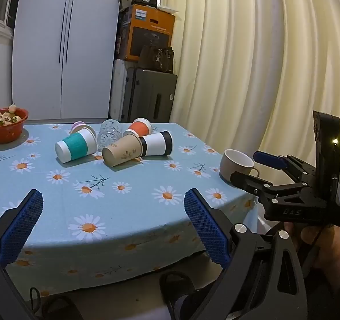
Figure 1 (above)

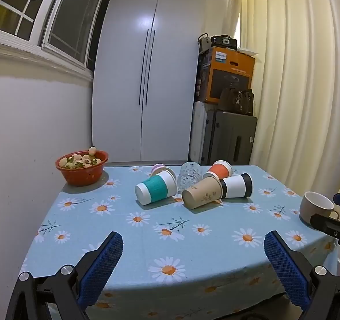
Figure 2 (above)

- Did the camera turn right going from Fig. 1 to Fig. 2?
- No.
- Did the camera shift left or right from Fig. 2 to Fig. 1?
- Right.
